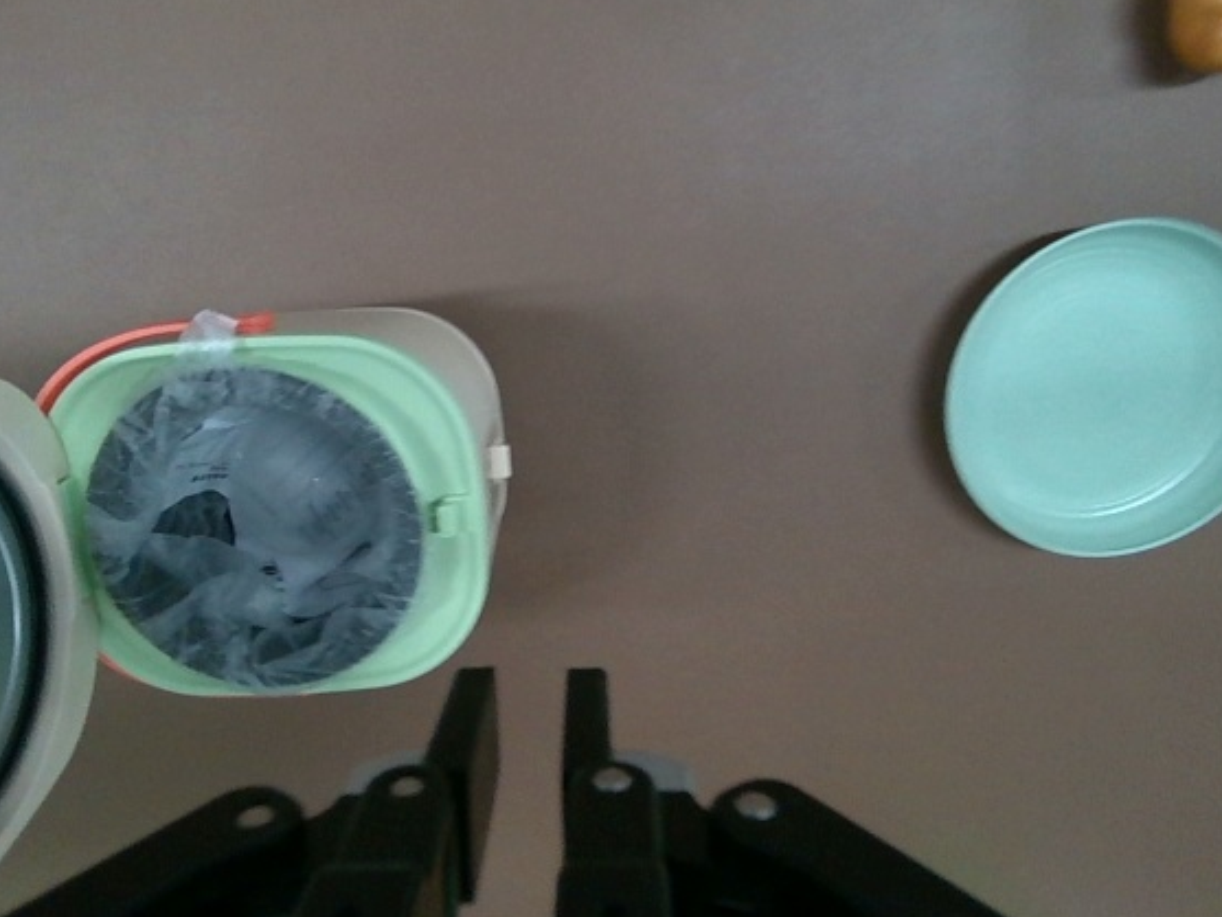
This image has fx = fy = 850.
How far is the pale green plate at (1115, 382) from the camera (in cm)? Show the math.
Real span: about 19.6 cm
Opposite edges: (1114, 224), (1114, 553)
Span in pixels = 553 - 224 = 329 px
Distance = focal length * real span / span in pixels = 850 * 19.6 / 329 = 50.6 cm
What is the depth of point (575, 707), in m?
0.13
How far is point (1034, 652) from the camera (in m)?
0.55
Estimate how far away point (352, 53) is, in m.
0.47
